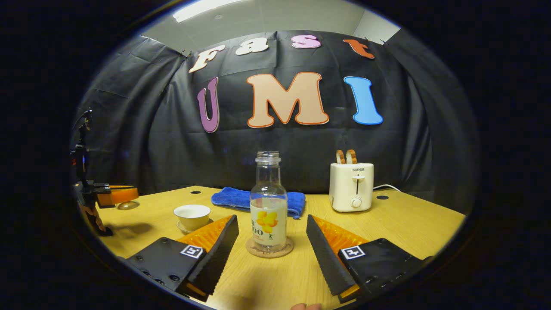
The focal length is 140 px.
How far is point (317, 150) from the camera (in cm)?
64.1
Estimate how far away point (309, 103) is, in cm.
62.7
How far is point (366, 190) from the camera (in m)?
0.368
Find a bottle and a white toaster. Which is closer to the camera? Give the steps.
Bottle: at (268, 193), depth ≈ 22.6 cm
White toaster: at (351, 183), depth ≈ 39.0 cm
Comparison: 22.6 < 39.0
Closer to the camera: bottle
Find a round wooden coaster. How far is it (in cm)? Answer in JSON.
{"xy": [289, 244], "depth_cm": 25.1}
